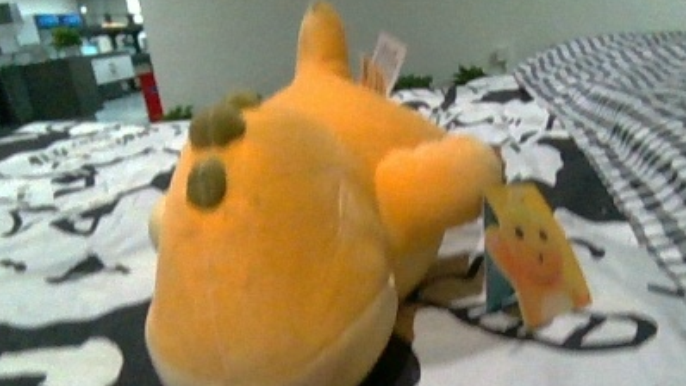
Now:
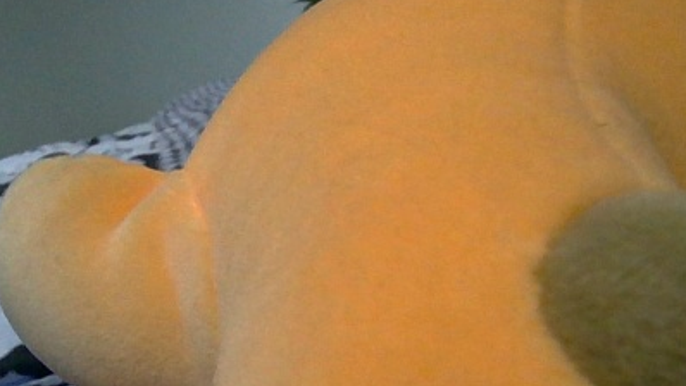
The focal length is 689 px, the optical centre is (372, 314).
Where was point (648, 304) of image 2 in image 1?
moved
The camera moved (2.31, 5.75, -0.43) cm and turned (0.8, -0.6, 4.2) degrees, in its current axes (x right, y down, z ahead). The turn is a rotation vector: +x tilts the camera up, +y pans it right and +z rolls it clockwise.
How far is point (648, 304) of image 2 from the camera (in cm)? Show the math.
In image 1: it moved, so can't triangulate
Estimated depth ≈ 5.6 cm
